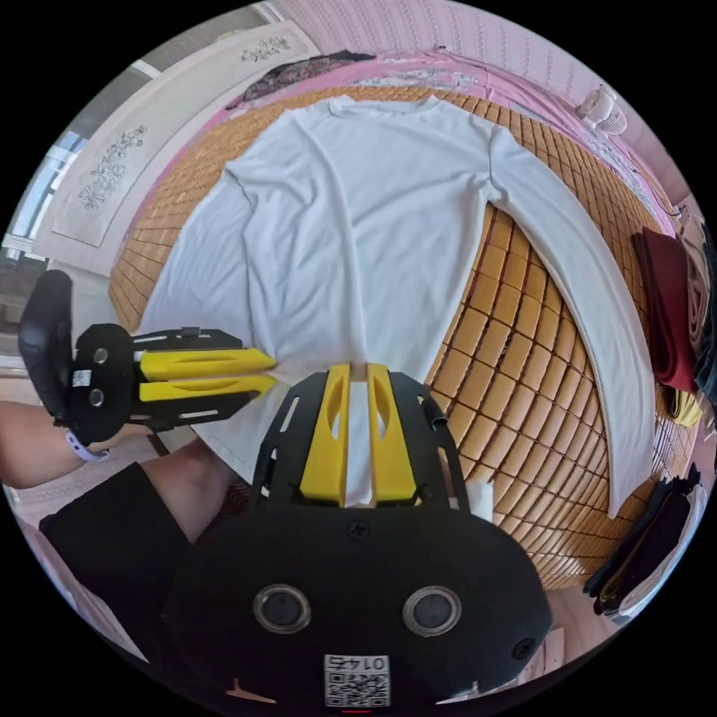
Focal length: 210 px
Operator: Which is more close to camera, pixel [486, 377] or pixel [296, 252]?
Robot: pixel [486, 377]
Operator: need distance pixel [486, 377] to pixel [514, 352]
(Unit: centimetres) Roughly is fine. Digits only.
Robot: 4
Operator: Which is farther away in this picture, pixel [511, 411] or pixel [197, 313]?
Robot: pixel [197, 313]
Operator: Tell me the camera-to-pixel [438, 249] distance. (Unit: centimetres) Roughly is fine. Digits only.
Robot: 20
